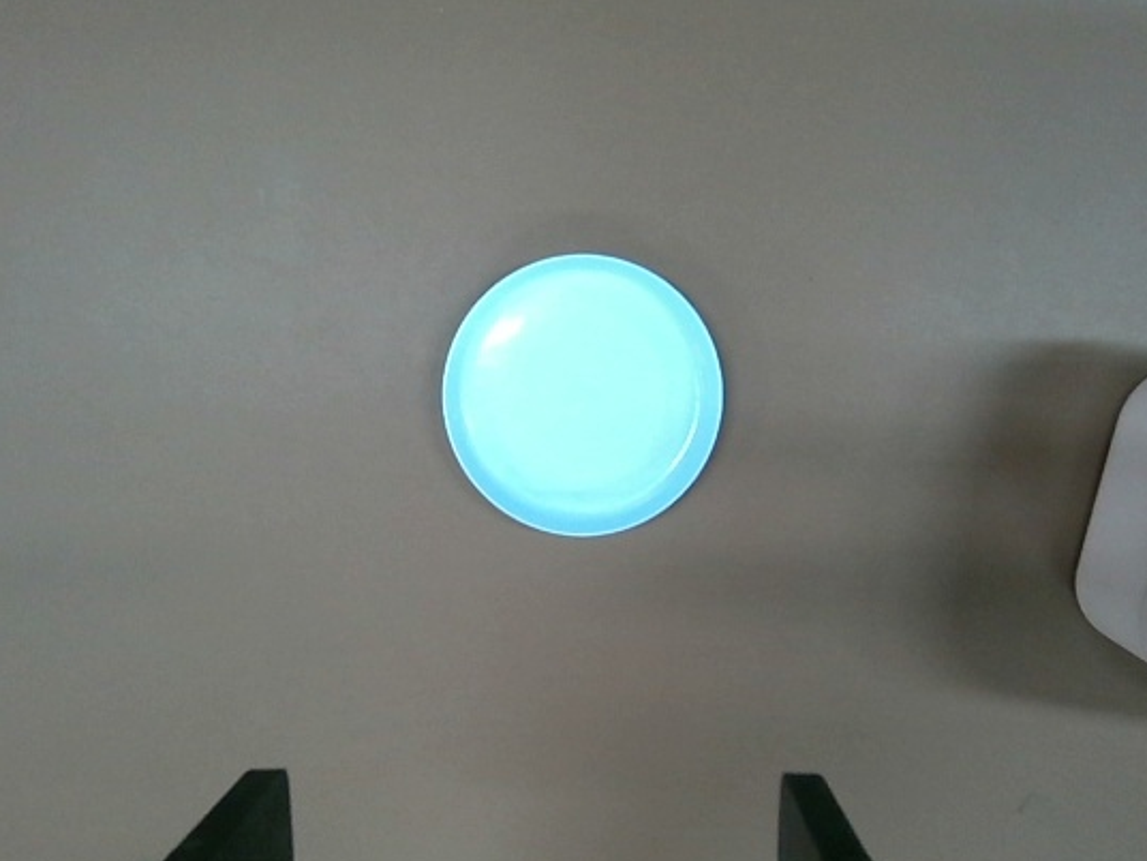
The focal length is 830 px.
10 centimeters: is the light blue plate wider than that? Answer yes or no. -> yes
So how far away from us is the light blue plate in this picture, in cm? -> 56.4 centimeters
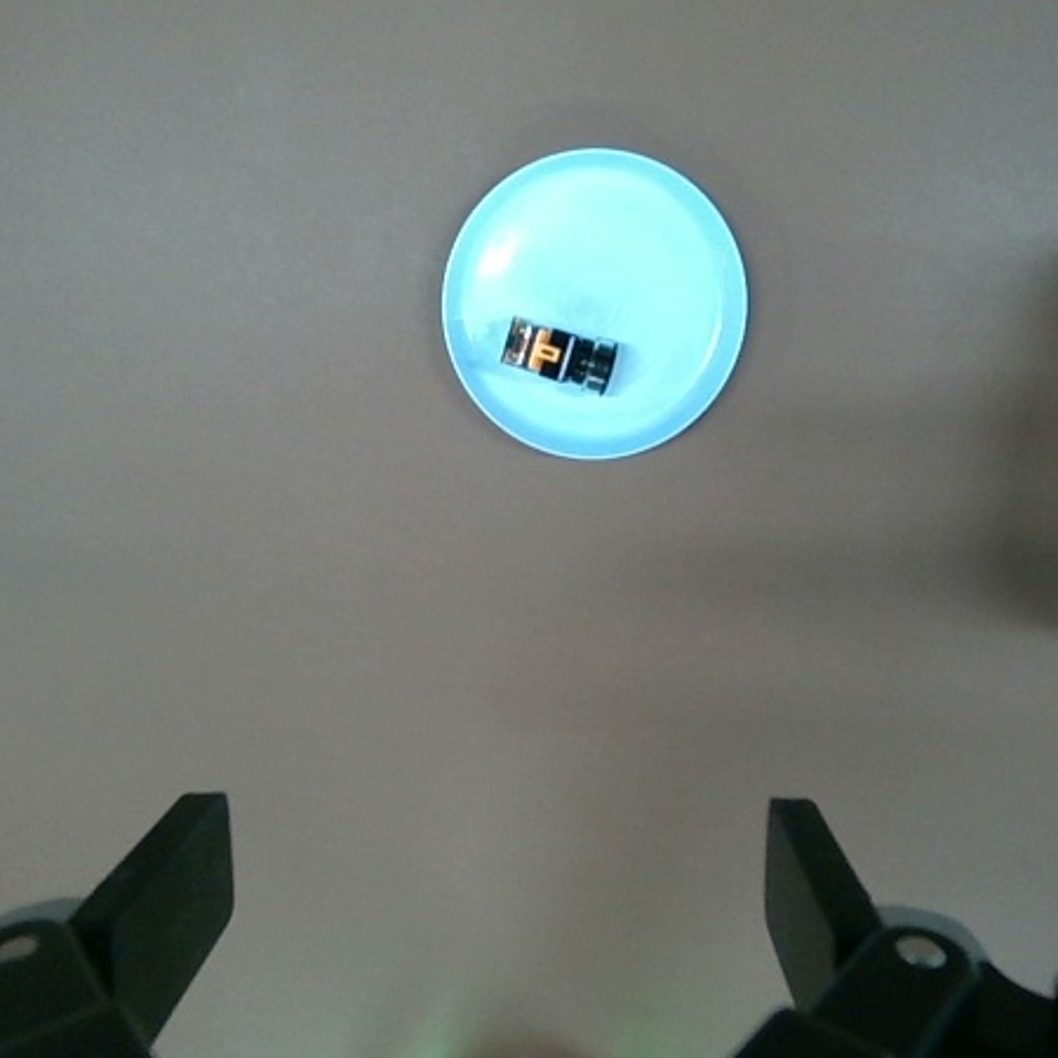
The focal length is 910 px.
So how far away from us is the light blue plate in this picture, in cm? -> 56.1 centimeters
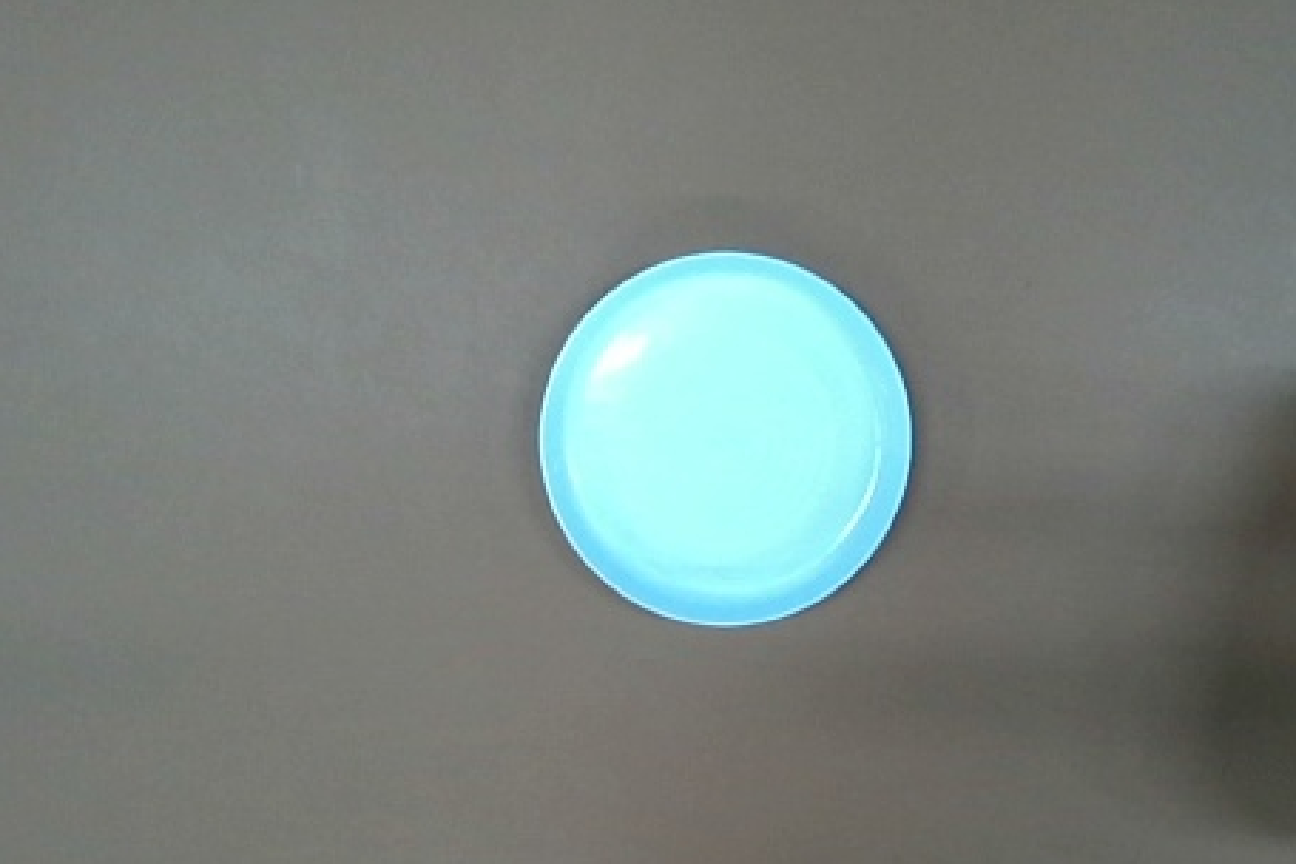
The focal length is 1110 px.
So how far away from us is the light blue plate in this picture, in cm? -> 56.4 centimeters
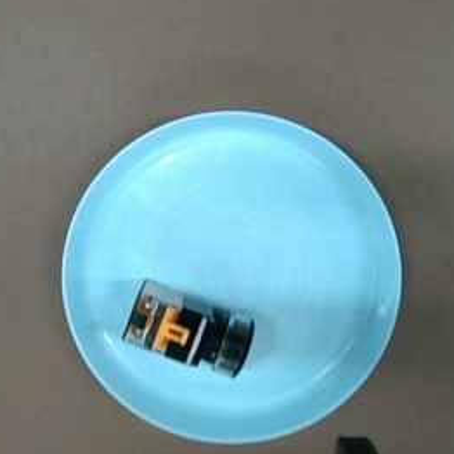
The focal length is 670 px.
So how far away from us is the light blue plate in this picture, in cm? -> 37.8 centimeters
